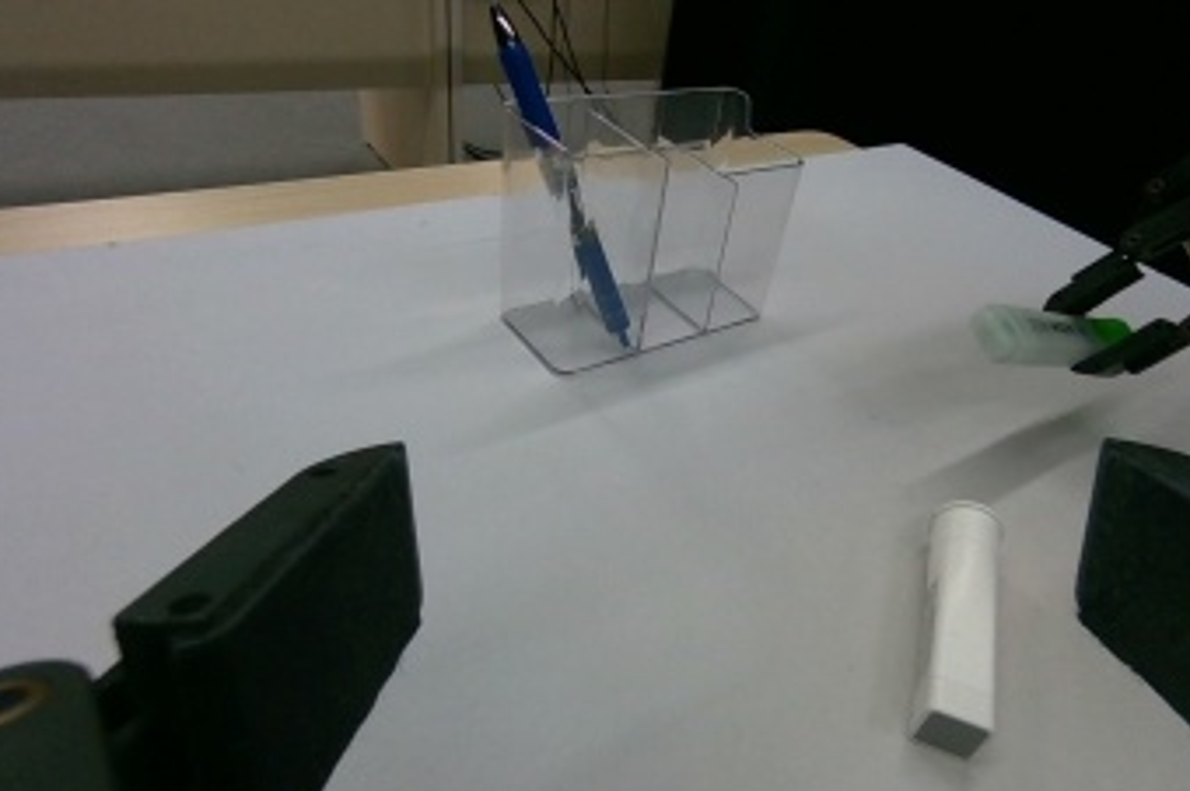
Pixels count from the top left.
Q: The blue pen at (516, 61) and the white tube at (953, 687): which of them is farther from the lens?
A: The blue pen
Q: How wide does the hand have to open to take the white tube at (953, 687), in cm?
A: 2.2 centimeters
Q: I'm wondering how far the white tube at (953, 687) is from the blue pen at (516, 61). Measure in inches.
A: 10.7 inches
